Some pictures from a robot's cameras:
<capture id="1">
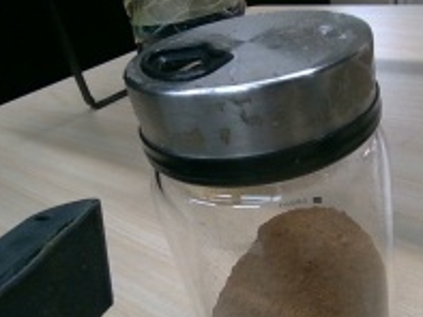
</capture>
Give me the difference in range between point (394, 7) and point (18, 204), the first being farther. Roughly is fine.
242 mm

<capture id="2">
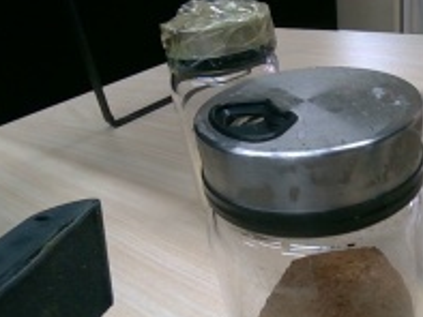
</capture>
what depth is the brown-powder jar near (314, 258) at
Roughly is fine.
100 mm

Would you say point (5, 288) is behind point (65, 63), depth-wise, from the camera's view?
no

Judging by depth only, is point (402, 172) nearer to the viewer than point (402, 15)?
yes

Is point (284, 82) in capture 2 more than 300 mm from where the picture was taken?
no

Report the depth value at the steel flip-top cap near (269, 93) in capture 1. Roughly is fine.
82 mm

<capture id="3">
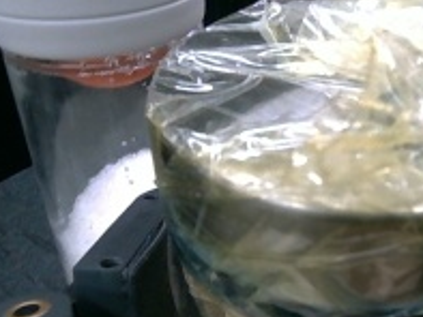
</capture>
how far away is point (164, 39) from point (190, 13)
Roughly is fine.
10 mm

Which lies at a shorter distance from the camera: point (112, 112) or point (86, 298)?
point (86, 298)

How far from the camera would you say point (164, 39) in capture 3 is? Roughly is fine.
119 mm

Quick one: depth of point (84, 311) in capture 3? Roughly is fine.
72 mm

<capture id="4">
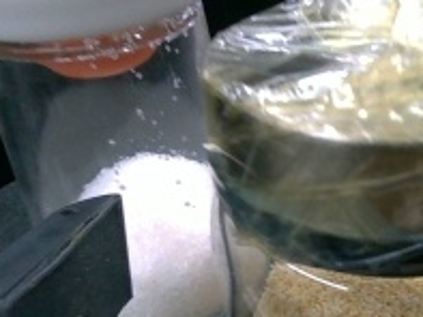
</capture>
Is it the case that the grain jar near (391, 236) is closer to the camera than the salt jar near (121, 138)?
yes

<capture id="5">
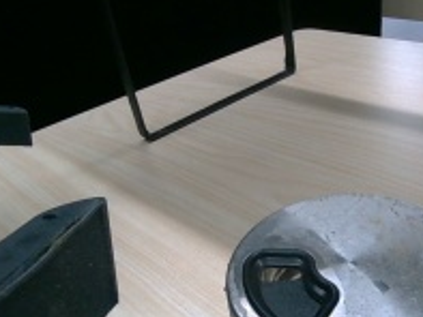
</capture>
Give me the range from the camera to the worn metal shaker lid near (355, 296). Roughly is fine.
89 mm

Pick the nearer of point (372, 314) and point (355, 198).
point (372, 314)

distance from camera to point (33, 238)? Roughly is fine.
79 mm

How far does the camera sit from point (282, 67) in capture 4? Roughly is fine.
57 mm

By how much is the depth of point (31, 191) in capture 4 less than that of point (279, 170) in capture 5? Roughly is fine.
221 mm

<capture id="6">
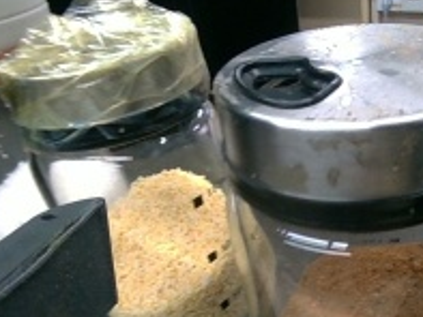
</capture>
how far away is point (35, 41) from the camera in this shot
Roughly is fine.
122 mm

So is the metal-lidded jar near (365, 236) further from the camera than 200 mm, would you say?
no

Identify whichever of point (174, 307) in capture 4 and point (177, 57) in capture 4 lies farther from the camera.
point (174, 307) in capture 4

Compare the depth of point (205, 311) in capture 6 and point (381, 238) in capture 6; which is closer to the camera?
point (381, 238) in capture 6

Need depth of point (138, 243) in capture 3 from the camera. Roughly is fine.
77 mm

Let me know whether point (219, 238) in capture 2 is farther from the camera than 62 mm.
yes

